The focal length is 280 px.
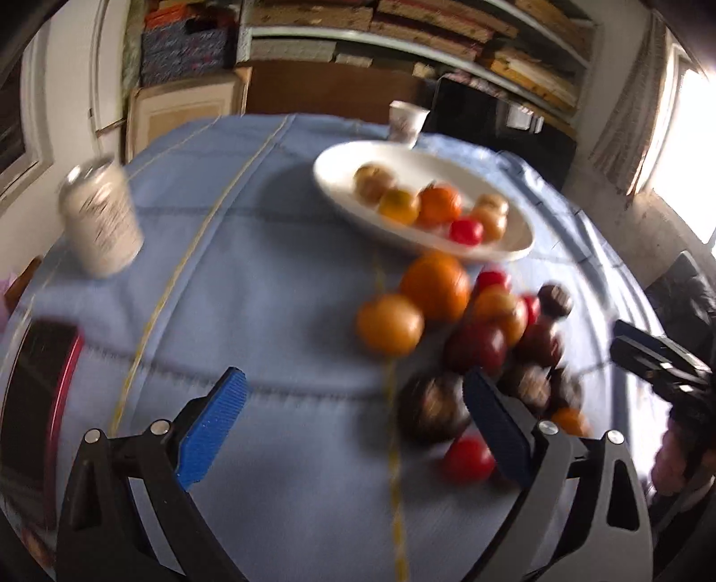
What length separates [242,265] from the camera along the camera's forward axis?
0.645ft

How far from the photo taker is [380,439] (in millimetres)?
130

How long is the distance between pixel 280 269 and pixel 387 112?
1241mm

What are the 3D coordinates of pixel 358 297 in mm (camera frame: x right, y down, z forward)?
(3, 1, 195)

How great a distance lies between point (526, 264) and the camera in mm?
273

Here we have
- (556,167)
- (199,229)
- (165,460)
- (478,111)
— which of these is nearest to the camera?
(165,460)

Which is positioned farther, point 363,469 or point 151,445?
point 363,469

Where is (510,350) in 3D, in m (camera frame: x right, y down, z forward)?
(0.116, 0.041, 0.179)

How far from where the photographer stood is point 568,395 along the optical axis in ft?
0.452

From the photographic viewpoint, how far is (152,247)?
192 mm

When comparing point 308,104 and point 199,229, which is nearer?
point 199,229

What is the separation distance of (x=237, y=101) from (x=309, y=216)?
1129 millimetres

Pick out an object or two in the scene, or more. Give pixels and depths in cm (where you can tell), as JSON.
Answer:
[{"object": "white oval bowl", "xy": [340, 179], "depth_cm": 28.7}, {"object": "paper cup", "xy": [405, 121], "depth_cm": 42.2}, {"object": "white can", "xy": [101, 219]}]

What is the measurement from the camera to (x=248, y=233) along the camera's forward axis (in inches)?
8.74

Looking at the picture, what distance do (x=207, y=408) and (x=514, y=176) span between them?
2.167ft

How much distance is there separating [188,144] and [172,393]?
0.424 metres

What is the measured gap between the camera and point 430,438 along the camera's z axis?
121 mm

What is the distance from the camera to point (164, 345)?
140 mm
